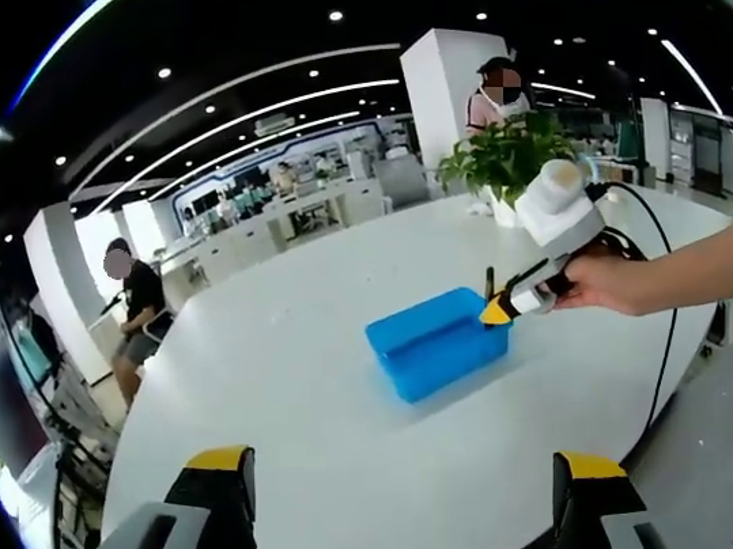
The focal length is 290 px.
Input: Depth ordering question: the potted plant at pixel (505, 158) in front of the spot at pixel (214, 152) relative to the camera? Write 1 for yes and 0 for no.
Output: 1
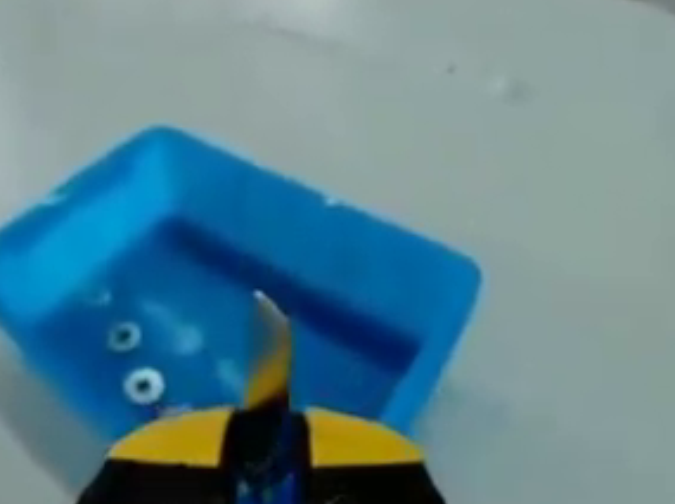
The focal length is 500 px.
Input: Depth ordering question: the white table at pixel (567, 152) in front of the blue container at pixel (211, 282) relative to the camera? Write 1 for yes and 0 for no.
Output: 0
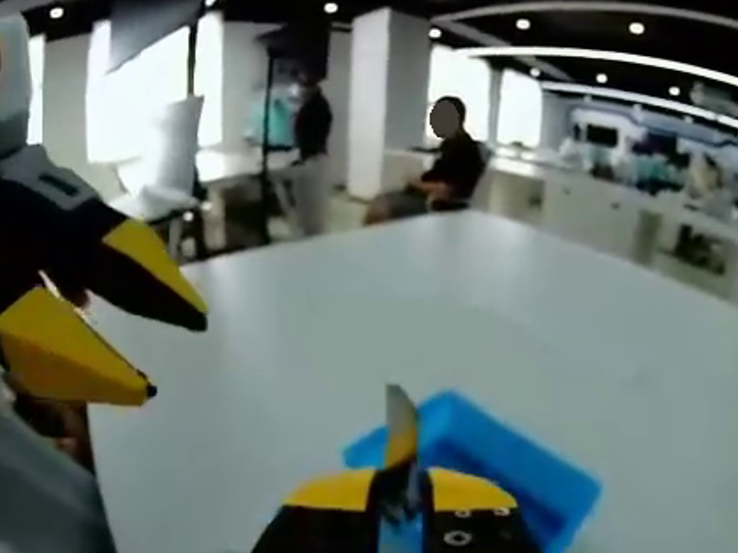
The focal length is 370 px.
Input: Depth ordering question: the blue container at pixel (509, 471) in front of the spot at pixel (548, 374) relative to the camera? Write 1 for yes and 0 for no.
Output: 1
